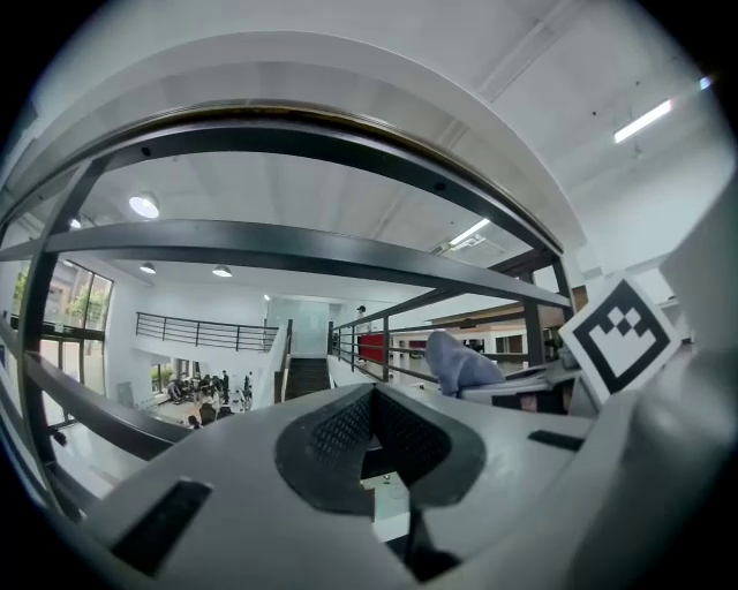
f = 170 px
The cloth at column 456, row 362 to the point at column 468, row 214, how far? Roughly 4.465 metres.
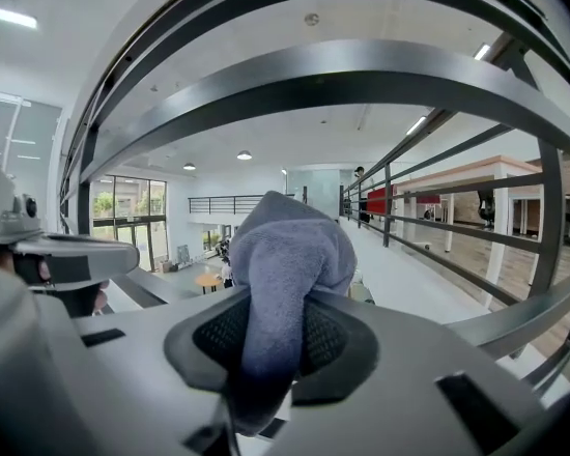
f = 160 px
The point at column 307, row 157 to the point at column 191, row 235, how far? Roughly 7.527 metres.
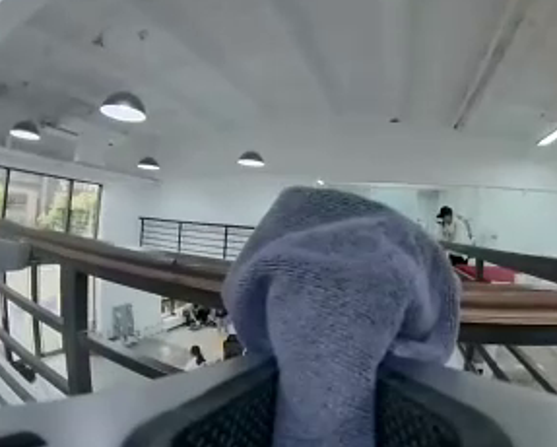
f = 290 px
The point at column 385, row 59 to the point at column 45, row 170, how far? Roughly 7.609 metres.
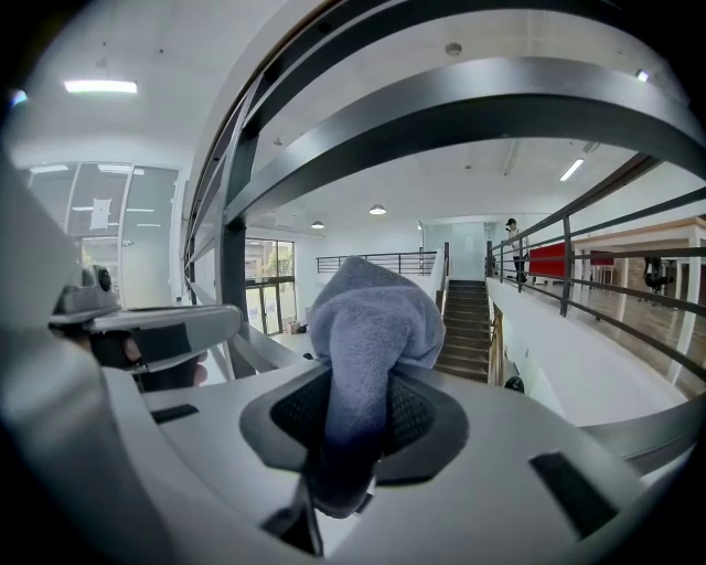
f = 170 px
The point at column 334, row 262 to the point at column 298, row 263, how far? Roughly 1.843 metres.
